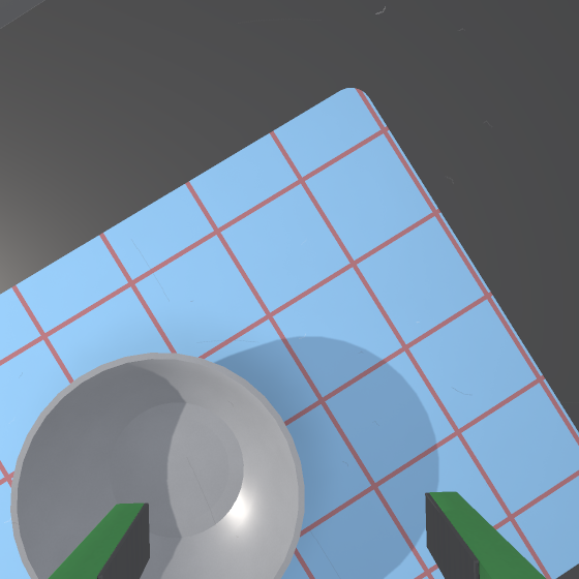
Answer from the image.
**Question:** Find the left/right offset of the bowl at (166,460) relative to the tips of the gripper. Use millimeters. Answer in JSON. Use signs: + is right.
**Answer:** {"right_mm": -65}

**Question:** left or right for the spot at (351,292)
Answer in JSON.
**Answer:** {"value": "right"}

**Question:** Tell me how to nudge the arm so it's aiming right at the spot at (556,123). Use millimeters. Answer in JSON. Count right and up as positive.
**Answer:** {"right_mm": 163, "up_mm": 150}

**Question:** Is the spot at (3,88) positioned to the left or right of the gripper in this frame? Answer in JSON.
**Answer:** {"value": "left"}

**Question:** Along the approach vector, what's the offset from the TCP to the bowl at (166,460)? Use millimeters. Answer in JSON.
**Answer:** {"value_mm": 148}

